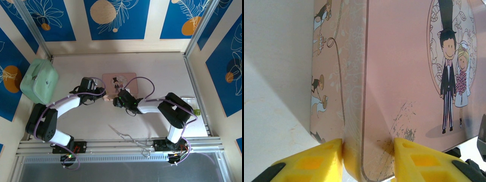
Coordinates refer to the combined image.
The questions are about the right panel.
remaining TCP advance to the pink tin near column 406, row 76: 27 millimetres.
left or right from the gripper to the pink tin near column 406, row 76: Right.
